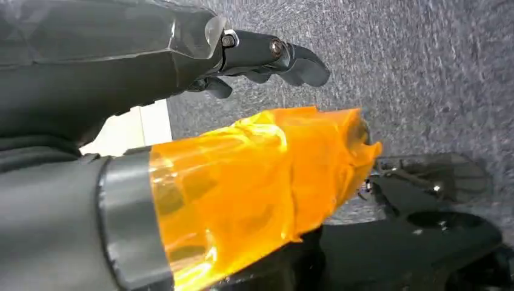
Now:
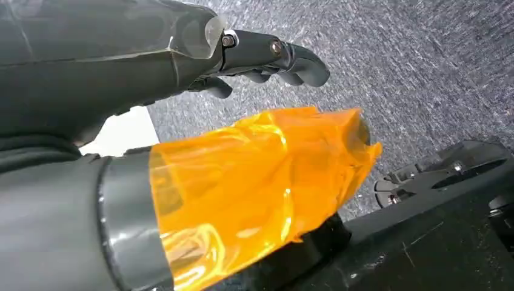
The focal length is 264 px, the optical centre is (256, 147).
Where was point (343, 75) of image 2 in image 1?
[369, 46]
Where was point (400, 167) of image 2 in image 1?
[386, 156]
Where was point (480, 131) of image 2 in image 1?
[472, 149]
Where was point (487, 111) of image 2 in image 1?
[488, 133]
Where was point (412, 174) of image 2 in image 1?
[393, 168]
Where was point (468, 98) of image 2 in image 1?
[477, 114]
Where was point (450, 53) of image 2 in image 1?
[485, 63]
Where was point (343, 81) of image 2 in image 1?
[366, 52]
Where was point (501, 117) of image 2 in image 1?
[497, 143]
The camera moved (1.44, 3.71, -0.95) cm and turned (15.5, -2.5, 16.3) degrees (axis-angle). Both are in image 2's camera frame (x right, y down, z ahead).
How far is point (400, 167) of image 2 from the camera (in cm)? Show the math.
Same point in image 1: (386, 156)
Lens distortion: small
Corrected for the turn = (386, 156) rotated by (-15.5, 2.5, -16.3) degrees = (412, 188)
Shift in y = 188 − 167 = 21 px
Pixels from centre = 188 − 147 = 41 px
Depth = (focal length × move down − pixels from centre × move ahead) / shift = (264 × 3.71 − 41 × (-0.95)) / 21 = (979.44 − (-38.95)) / 21 = 1018.39 / 21 = 48.5 cm
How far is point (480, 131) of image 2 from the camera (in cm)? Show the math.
Same point in image 1: (472, 149)
Lens distortion: small
Corrected for the turn = (472, 149) rotated by (-15.5, 2.5, -16.3) degrees = (495, 156)
Shift in y = 156 − 131 = 25 px
Pixels from centre = 156 − 147 = 9 px
Depth = (focal length × move down − pixels from centre × move ahead) / shift = (264 × 3.71 − 9 × (-0.95)) / 25 = (979.44 − (-8.55)) / 25 = 987.99 / 25 = 39.5 cm
